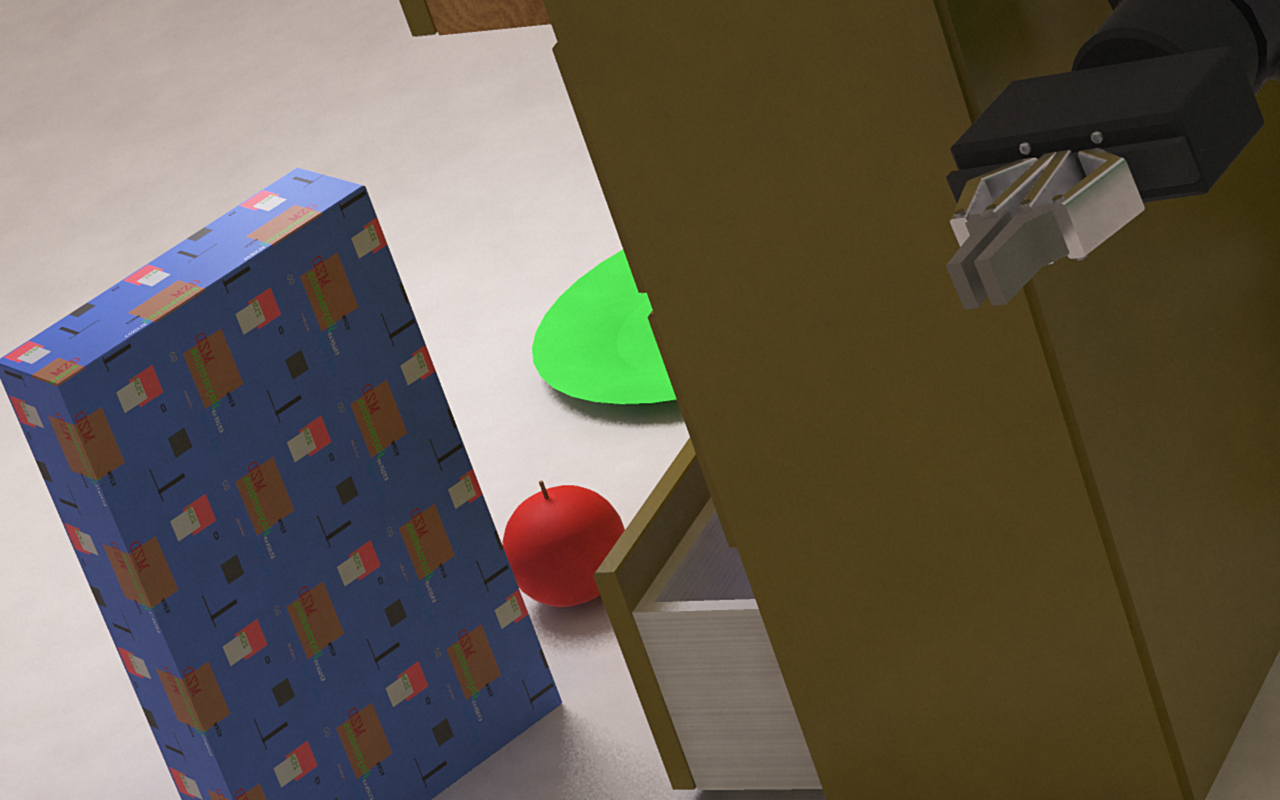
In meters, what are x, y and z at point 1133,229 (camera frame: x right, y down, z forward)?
(0.218, -0.075, 2.130)

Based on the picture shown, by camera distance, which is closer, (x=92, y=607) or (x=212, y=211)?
(x=92, y=607)

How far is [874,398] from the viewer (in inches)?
82.67

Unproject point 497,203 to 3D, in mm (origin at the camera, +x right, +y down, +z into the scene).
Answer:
(-87, -120, 2952)

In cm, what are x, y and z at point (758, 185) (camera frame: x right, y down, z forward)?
(5.1, -9.1, 206.1)

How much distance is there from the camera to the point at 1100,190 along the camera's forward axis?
6.142ft

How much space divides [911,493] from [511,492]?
53.8cm

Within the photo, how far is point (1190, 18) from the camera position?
195.5 cm

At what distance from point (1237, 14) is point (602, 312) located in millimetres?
837

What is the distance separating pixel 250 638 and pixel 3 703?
0.351 metres

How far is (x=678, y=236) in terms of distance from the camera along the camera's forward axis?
6.868 ft

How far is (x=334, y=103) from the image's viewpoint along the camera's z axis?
316.4 centimetres

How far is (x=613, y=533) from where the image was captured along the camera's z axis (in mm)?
2474

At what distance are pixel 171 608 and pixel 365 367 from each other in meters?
0.149

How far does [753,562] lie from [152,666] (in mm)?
306

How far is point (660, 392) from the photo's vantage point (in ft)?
8.669

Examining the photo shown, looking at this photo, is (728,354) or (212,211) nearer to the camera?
(728,354)

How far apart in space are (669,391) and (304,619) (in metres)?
0.394

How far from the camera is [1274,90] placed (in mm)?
2284

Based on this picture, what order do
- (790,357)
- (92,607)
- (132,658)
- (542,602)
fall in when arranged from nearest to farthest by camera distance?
(790,357) → (132,658) → (542,602) → (92,607)

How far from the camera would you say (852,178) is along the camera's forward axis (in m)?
2.039

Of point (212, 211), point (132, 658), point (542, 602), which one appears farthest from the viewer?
point (212, 211)
